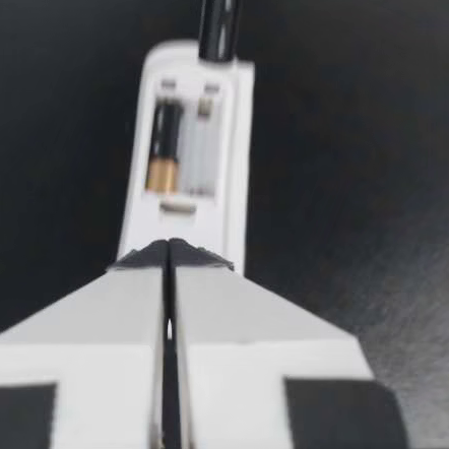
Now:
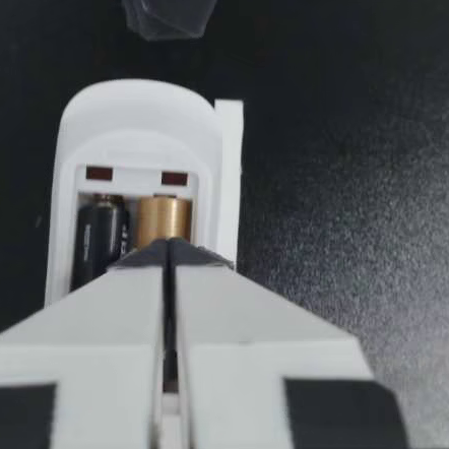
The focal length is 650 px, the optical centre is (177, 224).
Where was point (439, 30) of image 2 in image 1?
[374, 25]
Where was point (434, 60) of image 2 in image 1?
[371, 41]
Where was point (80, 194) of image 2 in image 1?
[157, 97]
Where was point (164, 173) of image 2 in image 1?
[207, 83]
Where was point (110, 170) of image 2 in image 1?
[174, 80]
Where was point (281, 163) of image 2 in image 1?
[277, 94]
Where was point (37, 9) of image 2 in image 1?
[130, 5]
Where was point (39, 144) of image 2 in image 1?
[128, 78]
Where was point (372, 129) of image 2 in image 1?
[333, 78]
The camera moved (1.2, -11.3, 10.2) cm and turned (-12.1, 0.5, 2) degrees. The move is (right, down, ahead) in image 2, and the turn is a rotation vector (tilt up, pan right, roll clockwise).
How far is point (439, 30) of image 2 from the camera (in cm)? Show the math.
In image 1: (374, 25)
Lens distortion: small
Without the rotation = (374, 25) rotated by (12.1, -0.5, -2) degrees = (376, -145)
Disparity in y = -145 - 30 = -175 px
Pixels from centre = -145 - 224 = -369 px
Depth = (focal length * move down - pixels from centre * move ahead) / disparity = (650 * (-11.3) - (-369) * 10.2) / (-175) = (-7345 - (-3763.8)) / (-175) = -3581.2 / (-175) = 20.5 cm
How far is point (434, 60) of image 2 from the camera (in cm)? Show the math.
In image 1: (371, 41)
Lens distortion: small
Without the rotation = (371, 41) rotated by (12.1, -0.5, -2) degrees = (372, -126)
Disparity in y = -126 - 60 = -186 px
Pixels from centre = -126 - 224 = -350 px
Depth = (focal length * move down - pixels from centre * move ahead) / disparity = (650 * (-11.3) - (-350) * 10.2) / (-186) = (-7345 - (-3570)) / (-186) = -3775 / (-186) = 20.3 cm
